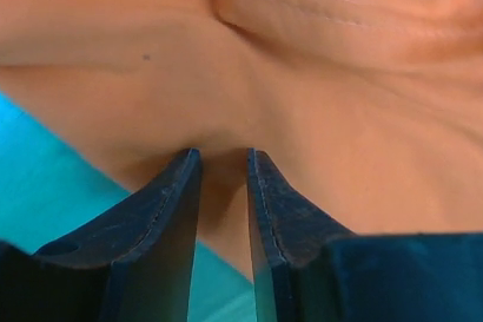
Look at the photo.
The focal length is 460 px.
The orange cloth at [369, 0]: still ahead of the fingertips after they advance 2 cm in the direction they face? Yep
Say whether the orange cloth at [369, 0] is left of the gripper. Nope
